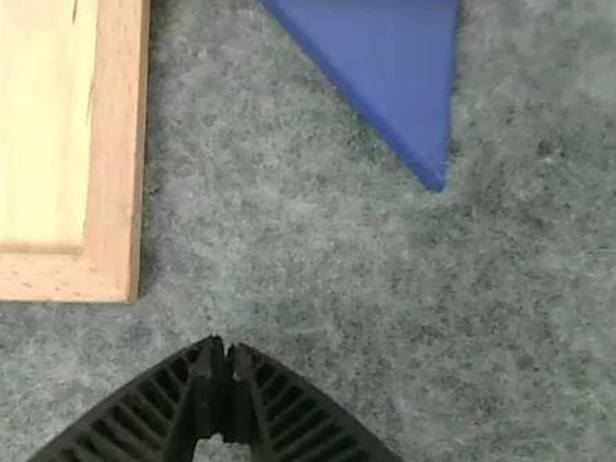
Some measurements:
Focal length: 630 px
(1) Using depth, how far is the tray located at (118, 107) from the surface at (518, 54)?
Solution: around 92 mm
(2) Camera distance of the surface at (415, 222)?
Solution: around 146 mm
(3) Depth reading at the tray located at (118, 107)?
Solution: around 132 mm
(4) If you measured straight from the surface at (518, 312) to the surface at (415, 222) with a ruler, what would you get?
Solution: around 30 mm
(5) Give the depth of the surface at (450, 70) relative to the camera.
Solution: around 143 mm
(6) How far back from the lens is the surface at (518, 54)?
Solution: around 153 mm
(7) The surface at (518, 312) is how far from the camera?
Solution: around 146 mm
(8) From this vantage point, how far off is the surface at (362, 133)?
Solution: around 148 mm
